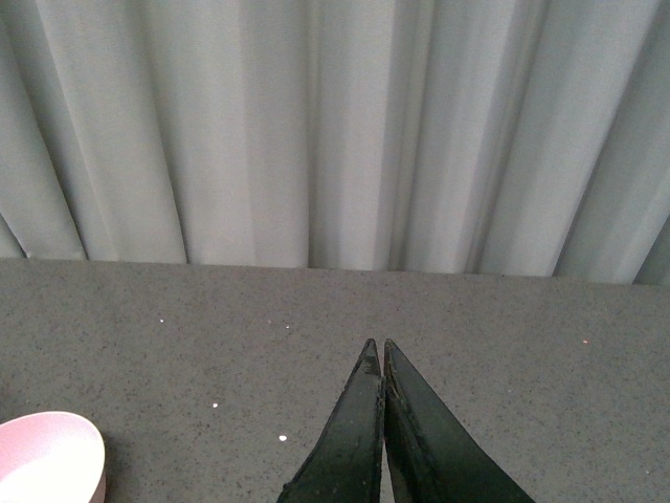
**Question:** When you look at this photo, can you tell me which of the two, the spot at (584, 247) or the spot at (262, 114), is positioned farther away from the camera that took it?
A) the spot at (262, 114) B) the spot at (584, 247)
**Answer:** B)

**Question:** Need to know the nearer one: the spot at (75, 250) or the spot at (85, 311).
A) the spot at (75, 250) B) the spot at (85, 311)
**Answer:** B)

**Question:** Is the spot at (236, 246) further away from the camera than the spot at (533, 42)?
A) Yes B) No
**Answer:** A)

**Question:** Give me the depth of the spot at (596, 168).
A) 204 cm B) 28 cm C) 54 cm D) 105 cm
**Answer:** C)

**Question:** what is distance between the spot at (584, 247) and the spot at (596, 168)
A) 7 cm B) 13 cm
**Answer:** B)

**Question:** How far apart are the spot at (75, 250) and the spot at (85, 311) in real space, point to point?
A) 23 cm B) 13 cm C) 69 cm D) 40 cm
**Answer:** B)

